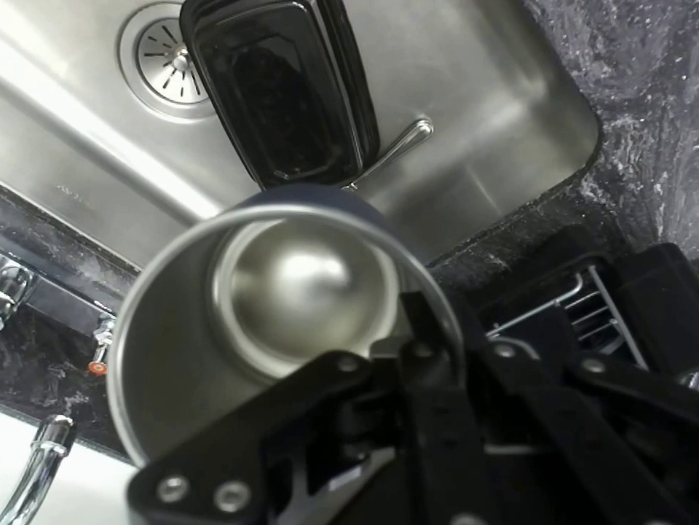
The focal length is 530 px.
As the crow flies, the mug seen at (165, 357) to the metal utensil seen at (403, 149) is 43.2 centimetres.
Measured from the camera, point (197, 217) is 61.7 centimetres away.
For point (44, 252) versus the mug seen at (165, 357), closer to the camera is the mug seen at (165, 357).
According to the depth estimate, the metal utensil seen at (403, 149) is 56.3 centimetres from the camera.
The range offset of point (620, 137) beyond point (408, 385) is 29.5 centimetres.
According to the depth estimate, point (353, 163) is 52.6 centimetres from the camera.
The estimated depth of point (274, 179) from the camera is 53.0 centimetres.
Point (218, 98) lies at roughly 47.4 centimetres from the camera.
